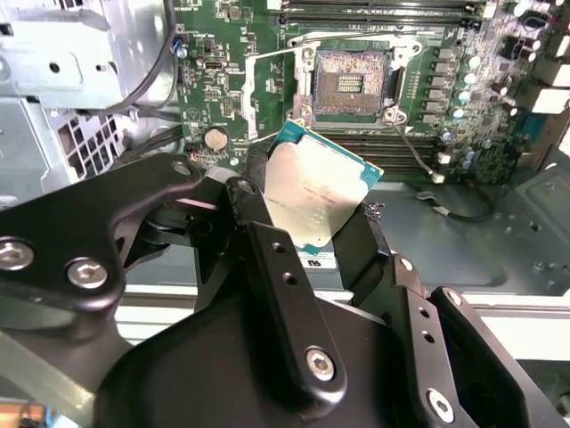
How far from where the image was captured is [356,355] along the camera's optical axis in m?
0.077

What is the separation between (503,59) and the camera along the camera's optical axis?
0.893ft

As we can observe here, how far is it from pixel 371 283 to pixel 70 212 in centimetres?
9.3

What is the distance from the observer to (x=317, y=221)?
15.3 cm

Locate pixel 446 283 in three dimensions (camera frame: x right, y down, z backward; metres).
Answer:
(0.111, 0.048, -0.238)

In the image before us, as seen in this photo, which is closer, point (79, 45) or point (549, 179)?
point (79, 45)

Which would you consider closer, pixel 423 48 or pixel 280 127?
pixel 423 48

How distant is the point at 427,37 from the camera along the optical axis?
0.867 ft

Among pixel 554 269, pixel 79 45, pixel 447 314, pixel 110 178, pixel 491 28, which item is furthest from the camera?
pixel 491 28

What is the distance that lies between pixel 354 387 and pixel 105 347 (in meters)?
0.047

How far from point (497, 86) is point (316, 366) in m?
0.303

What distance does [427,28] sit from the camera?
0.261m

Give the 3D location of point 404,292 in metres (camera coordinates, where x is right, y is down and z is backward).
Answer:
(0.034, 0.023, -0.099)

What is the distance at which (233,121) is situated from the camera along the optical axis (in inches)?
12.13

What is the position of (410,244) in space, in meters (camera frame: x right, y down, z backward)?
(0.098, 0.025, -0.272)

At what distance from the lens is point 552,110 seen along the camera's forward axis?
0.264 metres

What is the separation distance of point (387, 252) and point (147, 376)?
94 mm

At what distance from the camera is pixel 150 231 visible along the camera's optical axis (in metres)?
0.101

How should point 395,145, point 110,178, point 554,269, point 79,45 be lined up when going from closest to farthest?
point 110,178
point 79,45
point 554,269
point 395,145

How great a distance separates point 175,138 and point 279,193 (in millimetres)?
218

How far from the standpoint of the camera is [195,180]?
10.3 cm

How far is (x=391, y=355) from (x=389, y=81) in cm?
25.1

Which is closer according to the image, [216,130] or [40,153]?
[40,153]
